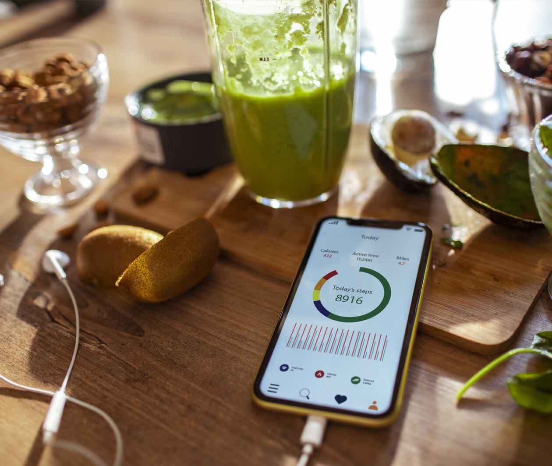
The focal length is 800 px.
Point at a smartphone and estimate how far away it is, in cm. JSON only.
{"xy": [348, 323], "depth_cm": 47.8}
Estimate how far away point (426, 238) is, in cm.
52.5
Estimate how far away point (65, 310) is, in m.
0.53
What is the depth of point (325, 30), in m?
0.52
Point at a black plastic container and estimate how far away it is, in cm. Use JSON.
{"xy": [180, 136], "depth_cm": 63.0}
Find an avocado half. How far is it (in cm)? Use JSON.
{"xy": [490, 181], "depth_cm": 55.1}
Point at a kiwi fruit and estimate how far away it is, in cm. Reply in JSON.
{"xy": [172, 264], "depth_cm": 50.7}
